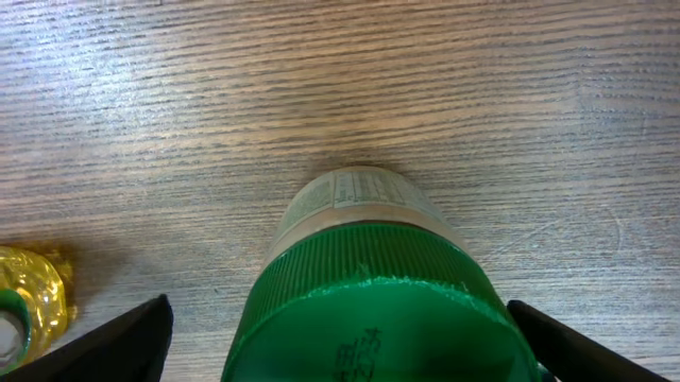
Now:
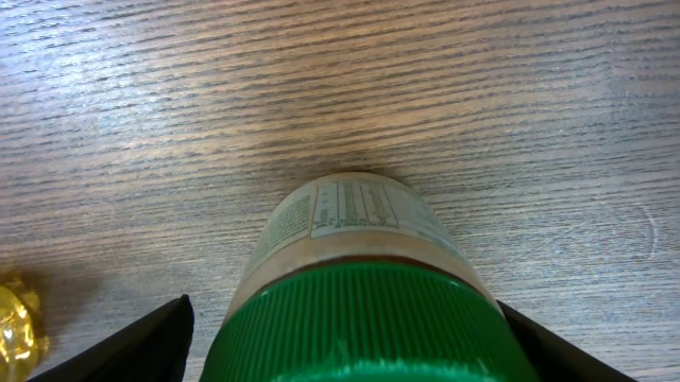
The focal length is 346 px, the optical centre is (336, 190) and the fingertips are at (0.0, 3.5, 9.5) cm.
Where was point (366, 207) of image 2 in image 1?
[377, 189]
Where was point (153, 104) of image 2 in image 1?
[189, 101]
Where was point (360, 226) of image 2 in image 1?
[374, 201]
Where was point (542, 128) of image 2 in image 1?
[522, 135]
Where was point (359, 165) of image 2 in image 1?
[363, 160]
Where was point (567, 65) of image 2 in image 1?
[543, 82]
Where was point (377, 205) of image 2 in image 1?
[386, 188]
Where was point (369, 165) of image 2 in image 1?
[371, 161]
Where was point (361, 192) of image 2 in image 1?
[373, 179]
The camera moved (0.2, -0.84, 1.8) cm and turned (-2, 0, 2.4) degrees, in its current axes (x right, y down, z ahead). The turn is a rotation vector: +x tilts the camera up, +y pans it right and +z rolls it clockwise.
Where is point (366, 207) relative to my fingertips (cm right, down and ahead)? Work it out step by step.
Same point in image 1: (377, 189)
Lens distortion: small
Without the rotation = (377, 189) rotated by (2, 0, -2.4) degrees = (377, 175)
Shift in y = 175 − 207 = -32 px
Pixels from centre = 175 − 190 = -15 px
Depth = (focal length × move down − pixels from centre × move ahead) ÷ shift = (346 × (-0.84) − (-15) × 1.8) ÷ (-32) = (-290.64 − (-27)) ÷ (-32) = -263.64 ÷ (-32) = 8.2 cm
Right of the camera = (x − centre x) × depth ÷ focal length = (366 − 336) × 8.2 ÷ 346 = 0.7 cm
Down from the camera = (y − centre y) × depth ÷ focal length = (207 − 190) × 8.2 ÷ 346 = 0.4 cm
Offset = (right, down, depth) − fingertips = (0.7, 0.4, 8.2) − (0.0, 3.5, 9.5) = (0.7, -3.1, -1.3) cm
Between the fingers? no
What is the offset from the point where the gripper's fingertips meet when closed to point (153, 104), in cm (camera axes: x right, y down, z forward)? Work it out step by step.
Same point in image 1: (189, 101)
Lens distortion: small
Without the rotation = (189, 101) rotated by (2, 0, -2.4) degrees = (184, 94)
Shift in x = 184 − 153 = 31 px
Pixels from centre = 184 − 336 = -152 px
Depth = (focal length × move right − pixels from centre × move ahead) ÷ shift = (346 × 0.2 − (-152) × 1.8) ÷ 31 = (69.2 − (-273.6)) ÷ 31 = 342.8 ÷ 31 = 11.1 cm
Right of the camera = (x − centre x) × depth ÷ focal length = (153 − 336) × 11.1 ÷ 346 = -5.9 cm
Down from the camera = (y − centre y) × depth ÷ focal length = (104 − 190) × 11.1 ÷ 346 = -2.8 cm
Offset = (right, down, depth) − fingertips = (-5.9, -2.8, 11.1) − (0.0, 3.5, 9.5) = (-5.9, -6.3, 1.6) cm
Between the fingers? no
